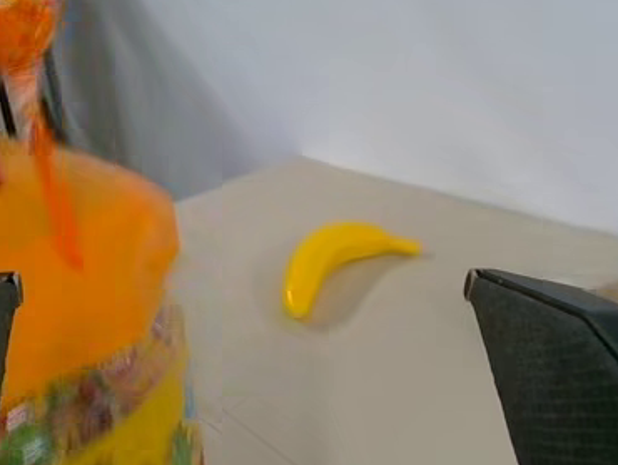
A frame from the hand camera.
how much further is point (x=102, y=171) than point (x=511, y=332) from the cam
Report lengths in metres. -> 0.085 m.
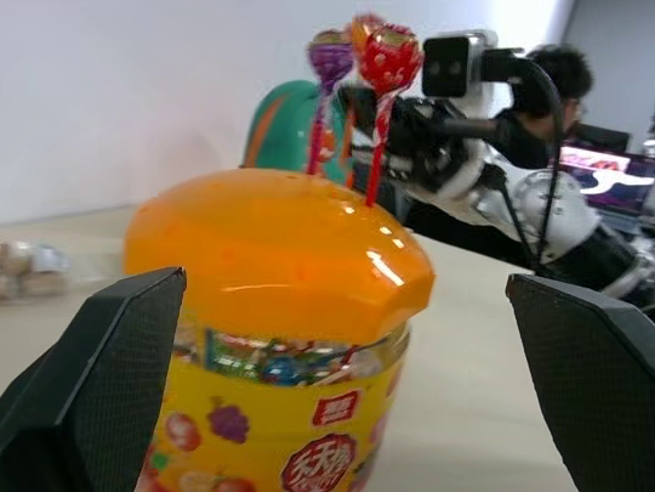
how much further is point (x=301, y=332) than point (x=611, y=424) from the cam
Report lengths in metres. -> 0.091 m.
